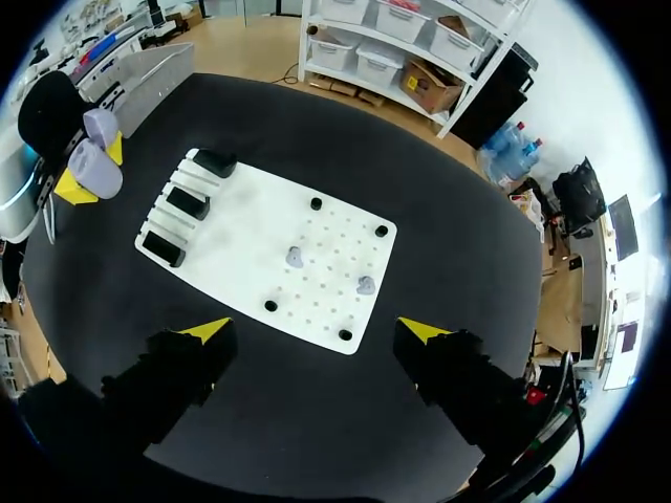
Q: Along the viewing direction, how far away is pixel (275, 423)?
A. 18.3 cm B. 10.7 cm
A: A
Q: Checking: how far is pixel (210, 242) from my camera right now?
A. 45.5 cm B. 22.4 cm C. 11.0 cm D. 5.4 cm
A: B
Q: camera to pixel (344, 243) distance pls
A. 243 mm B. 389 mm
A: A
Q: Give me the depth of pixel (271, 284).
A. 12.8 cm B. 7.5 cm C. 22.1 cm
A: C
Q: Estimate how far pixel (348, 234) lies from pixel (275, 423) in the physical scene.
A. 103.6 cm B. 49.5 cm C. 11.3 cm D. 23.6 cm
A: D
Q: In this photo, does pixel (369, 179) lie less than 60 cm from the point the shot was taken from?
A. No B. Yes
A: B
